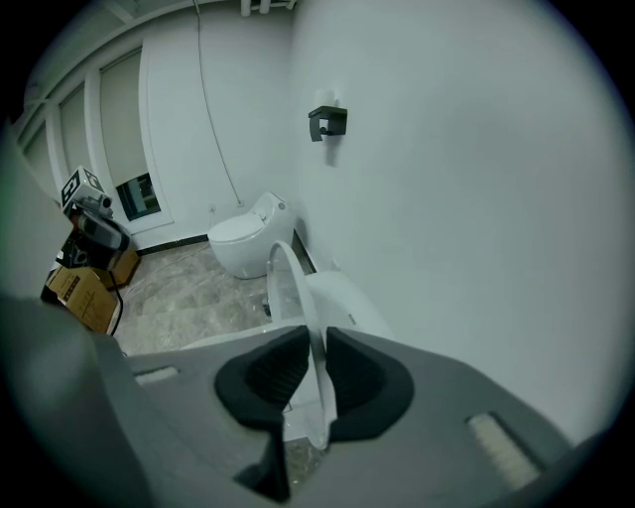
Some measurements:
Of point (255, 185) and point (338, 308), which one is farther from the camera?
point (255, 185)
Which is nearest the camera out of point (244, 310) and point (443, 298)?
point (443, 298)
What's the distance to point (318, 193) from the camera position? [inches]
35.9
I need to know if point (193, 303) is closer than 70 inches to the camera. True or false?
true
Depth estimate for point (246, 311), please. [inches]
38.2
